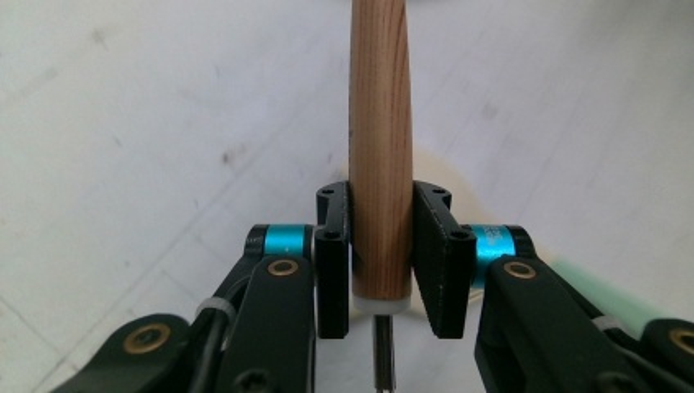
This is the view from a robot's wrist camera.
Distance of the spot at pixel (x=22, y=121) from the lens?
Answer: 18.3 centimeters or so.
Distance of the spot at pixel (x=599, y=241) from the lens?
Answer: 17.4 centimeters or so.
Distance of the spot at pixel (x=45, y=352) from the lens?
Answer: 14.1 centimeters or so.
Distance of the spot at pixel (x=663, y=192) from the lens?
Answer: 18.7 centimeters or so.
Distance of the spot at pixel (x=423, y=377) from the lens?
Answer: 14.5 centimeters or so.
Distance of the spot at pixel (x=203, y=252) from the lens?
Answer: 16.1 centimeters or so.
